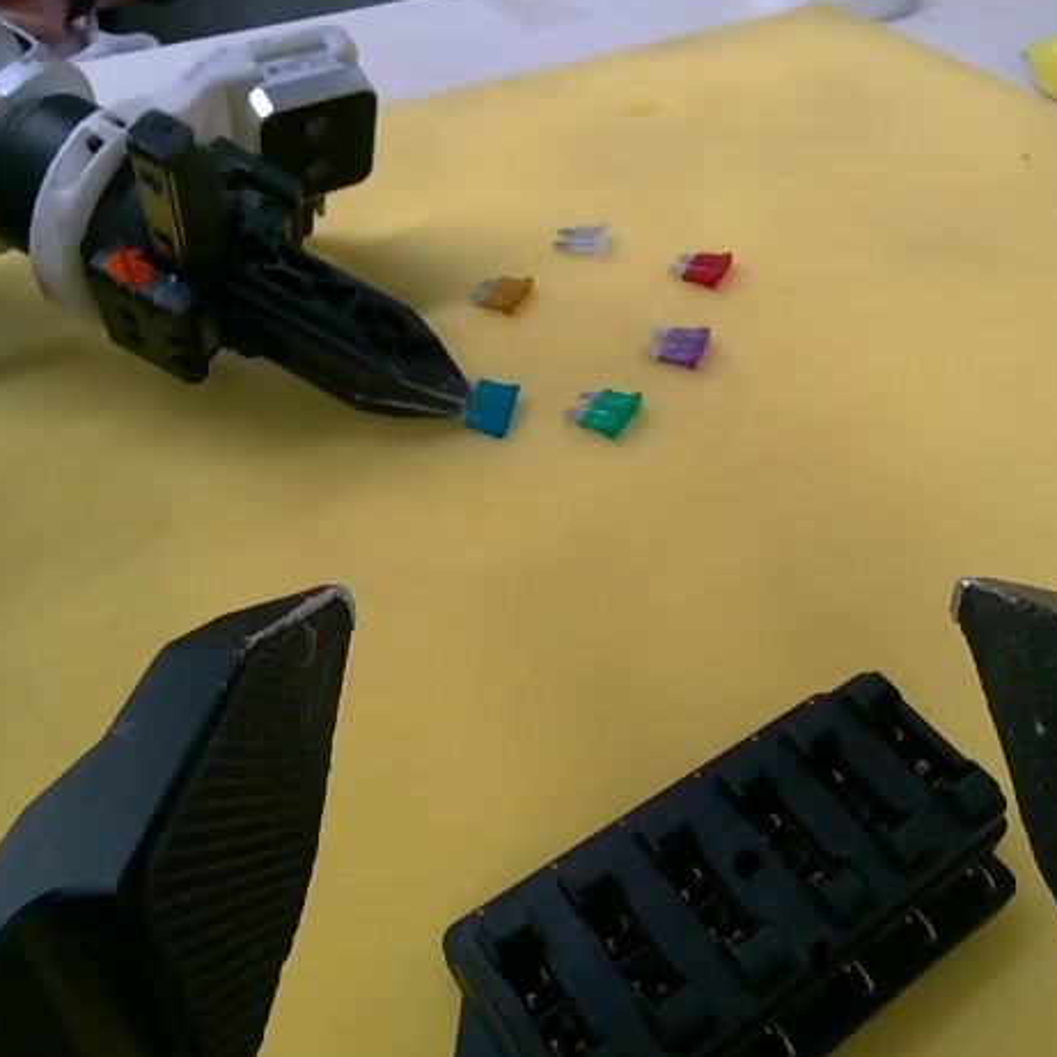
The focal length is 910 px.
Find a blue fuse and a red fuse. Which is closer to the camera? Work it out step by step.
Blue fuse: at (491, 402), depth: about 26.9 cm
Red fuse: at (705, 269), depth: about 32.5 cm
Compare the depths: 26.9 < 32.5
Answer: blue fuse
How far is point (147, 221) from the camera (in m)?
0.238
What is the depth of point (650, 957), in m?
0.142
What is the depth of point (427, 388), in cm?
26.5
